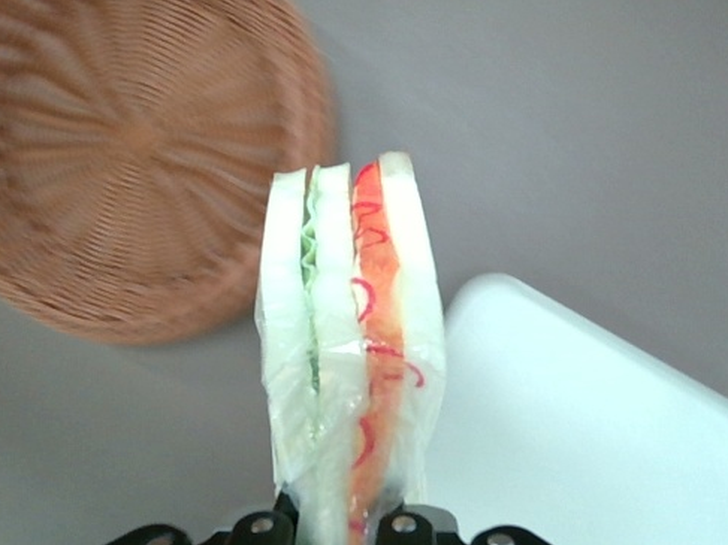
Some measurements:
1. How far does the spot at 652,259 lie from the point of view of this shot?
Roughly 43.1 cm
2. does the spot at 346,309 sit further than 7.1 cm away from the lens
Yes
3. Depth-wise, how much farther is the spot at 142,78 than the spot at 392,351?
Roughly 30.5 cm
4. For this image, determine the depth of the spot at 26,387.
Roughly 48.0 cm
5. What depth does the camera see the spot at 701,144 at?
Roughly 42.2 cm
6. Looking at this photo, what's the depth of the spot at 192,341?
Roughly 46.5 cm
